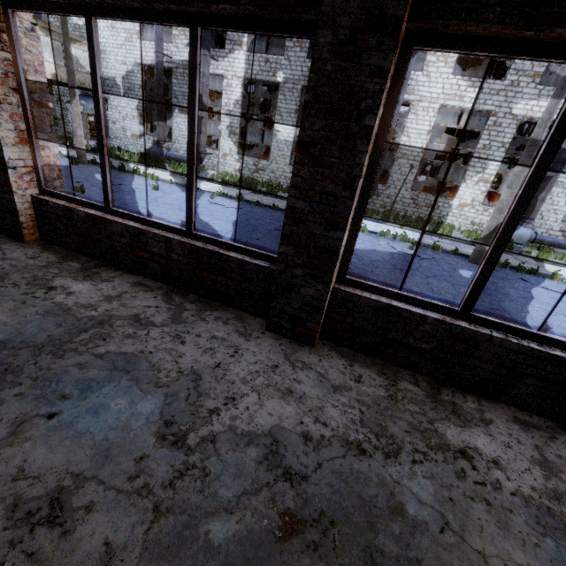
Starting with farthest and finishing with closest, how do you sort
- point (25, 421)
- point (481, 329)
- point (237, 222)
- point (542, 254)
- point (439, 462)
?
point (542, 254)
point (237, 222)
point (481, 329)
point (439, 462)
point (25, 421)

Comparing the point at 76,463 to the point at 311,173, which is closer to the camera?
the point at 76,463

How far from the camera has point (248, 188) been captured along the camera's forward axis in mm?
19359

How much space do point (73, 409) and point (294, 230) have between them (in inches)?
89.6

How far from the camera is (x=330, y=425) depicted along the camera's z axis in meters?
2.30

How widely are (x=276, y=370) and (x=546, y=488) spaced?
88.7 inches

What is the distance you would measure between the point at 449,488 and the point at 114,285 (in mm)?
3970

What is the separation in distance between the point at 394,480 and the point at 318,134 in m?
2.70

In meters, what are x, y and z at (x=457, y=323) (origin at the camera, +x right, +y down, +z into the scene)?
(1.71, 0.39, 2.76)

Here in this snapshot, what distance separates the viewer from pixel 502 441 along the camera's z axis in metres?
2.45

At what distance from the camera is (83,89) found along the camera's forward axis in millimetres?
25250

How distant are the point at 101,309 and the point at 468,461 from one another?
3.75 m

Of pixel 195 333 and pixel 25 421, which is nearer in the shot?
pixel 25 421

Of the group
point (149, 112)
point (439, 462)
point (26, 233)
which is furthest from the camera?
point (149, 112)

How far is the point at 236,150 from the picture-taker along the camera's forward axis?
74.3 feet

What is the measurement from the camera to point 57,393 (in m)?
2.15

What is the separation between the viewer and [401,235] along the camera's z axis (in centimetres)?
1340

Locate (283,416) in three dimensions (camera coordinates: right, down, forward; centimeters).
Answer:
(0, 108, 231)

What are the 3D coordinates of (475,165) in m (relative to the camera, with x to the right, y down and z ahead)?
(12.16, -7.41, 17.89)

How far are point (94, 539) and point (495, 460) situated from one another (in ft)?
9.20

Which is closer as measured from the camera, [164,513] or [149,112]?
[164,513]

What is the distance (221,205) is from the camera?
13.5m

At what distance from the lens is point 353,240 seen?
290 cm
